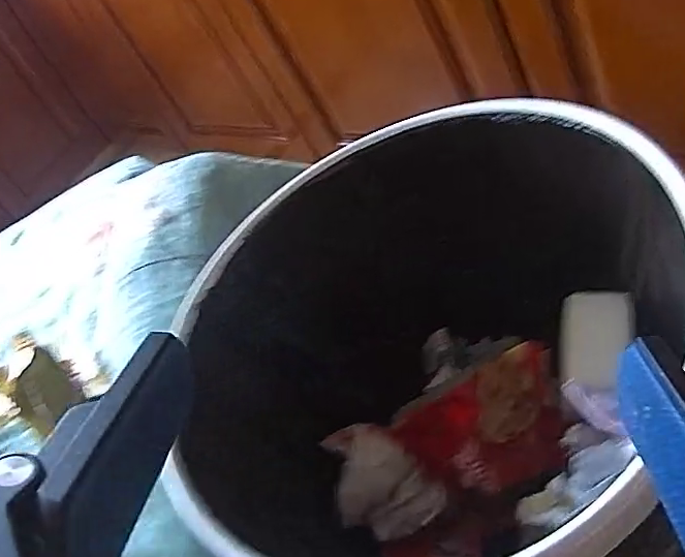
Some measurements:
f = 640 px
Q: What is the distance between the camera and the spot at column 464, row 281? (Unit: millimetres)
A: 313 millimetres.
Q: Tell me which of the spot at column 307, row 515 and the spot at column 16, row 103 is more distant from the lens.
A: The spot at column 16, row 103.
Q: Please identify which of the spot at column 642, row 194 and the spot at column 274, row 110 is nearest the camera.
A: The spot at column 642, row 194.
